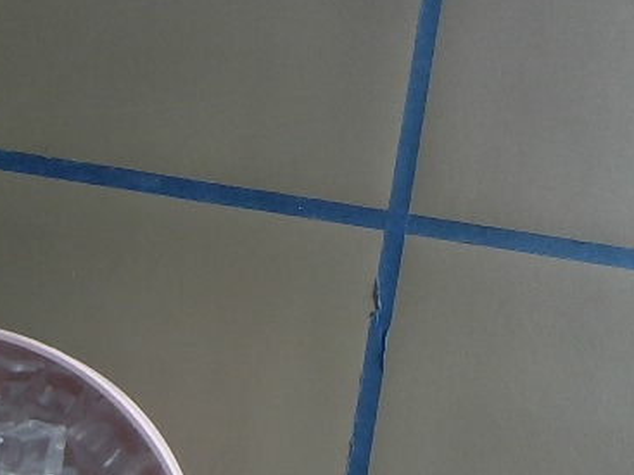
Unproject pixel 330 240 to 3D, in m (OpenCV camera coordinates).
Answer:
(0.007, 0.002, 0.389)

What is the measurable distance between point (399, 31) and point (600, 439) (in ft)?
0.728

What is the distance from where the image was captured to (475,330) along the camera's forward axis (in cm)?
38.4

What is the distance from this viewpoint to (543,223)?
0.387m

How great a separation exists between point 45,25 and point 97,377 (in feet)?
0.631

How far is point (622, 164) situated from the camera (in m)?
0.387

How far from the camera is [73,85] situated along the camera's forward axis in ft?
1.302

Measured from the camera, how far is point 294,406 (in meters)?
0.384

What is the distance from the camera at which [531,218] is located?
1.269 ft

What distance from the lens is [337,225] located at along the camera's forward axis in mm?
389

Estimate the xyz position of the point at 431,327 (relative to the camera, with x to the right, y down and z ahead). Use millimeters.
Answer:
(55, 44, 385)

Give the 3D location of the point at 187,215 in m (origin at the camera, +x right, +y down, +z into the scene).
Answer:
(-0.063, -0.011, 0.391)

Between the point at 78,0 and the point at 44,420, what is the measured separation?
7.96 inches

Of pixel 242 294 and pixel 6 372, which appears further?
pixel 242 294

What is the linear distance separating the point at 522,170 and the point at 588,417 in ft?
0.407

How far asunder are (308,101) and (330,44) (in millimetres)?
31

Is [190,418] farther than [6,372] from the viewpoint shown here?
Yes

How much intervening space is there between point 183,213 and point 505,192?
6.19 inches

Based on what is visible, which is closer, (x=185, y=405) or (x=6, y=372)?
(x=6, y=372)

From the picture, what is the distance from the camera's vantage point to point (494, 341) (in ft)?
1.259

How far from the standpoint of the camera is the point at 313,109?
393 millimetres
